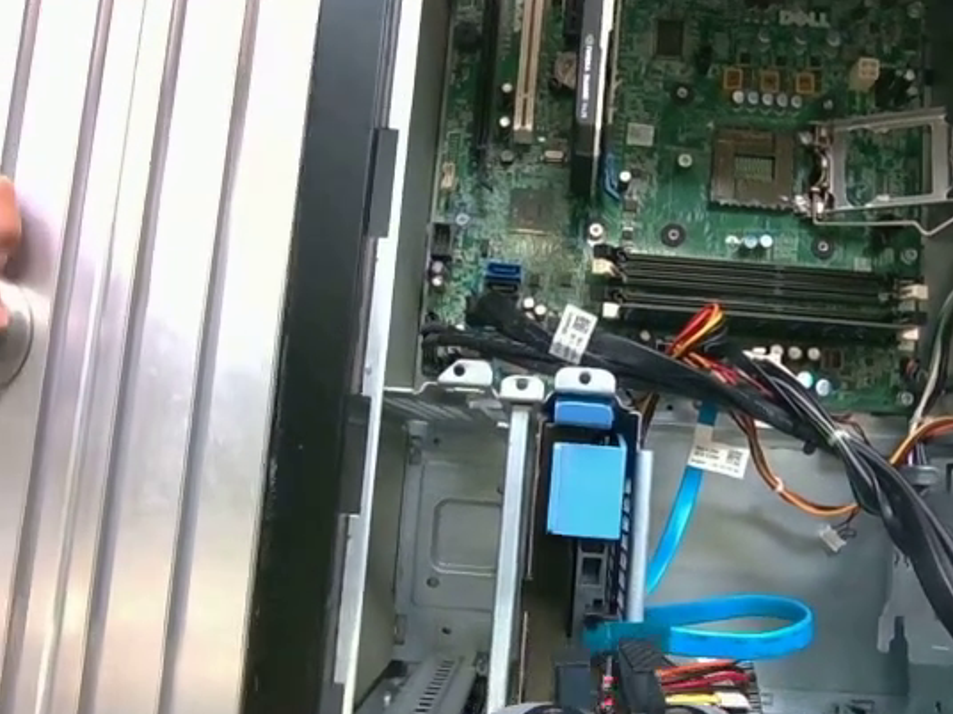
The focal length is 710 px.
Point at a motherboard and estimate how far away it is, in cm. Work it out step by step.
Location: (635, 169)
Edges: (442, 152), (922, 191)
Span in pixels = √((922 - 442)² + (191 - 152)²) = 482 px
True span ≈ 23.8 cm
Distance from the camera = focal length · true span / span in pixels = 710 · 23.8 / 482 = 35.1 cm
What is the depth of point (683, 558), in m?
0.355
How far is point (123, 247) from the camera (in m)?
0.370
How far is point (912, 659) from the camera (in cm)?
29.3
